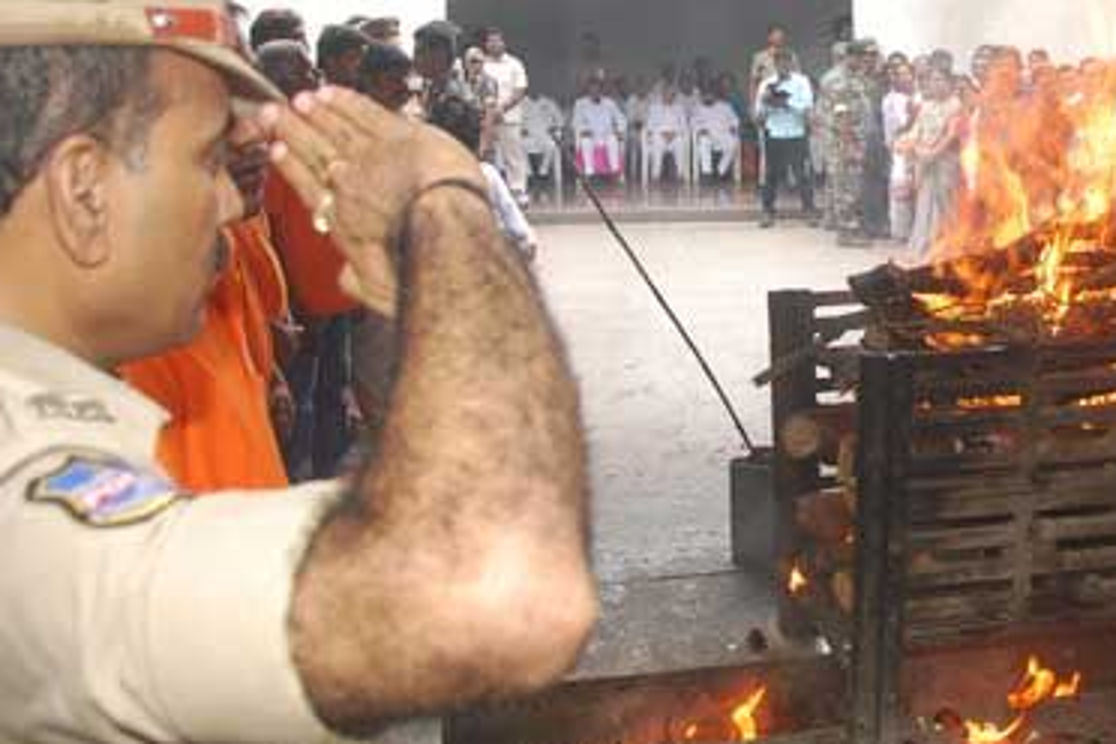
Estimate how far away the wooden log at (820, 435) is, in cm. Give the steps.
Edges: (775, 432), (856, 432)
True size ≈ 26.1 cm
Size in pixels = 856 − 775 = 81 px
Focal length ≈ 1340 px
Depth = focal length × true size ÷ size in pixels = 1340 × 26.1 ÷ 81 = 431.8 cm
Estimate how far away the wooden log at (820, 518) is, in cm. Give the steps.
Edges: (794, 515), (853, 515)
True size ≈ 18.4 cm
Size in pixels = 853 − 794 = 59 px
Depth = focal length × true size ÷ size in pixels = 1340 × 18.4 ÷ 59 = 417.9 cm
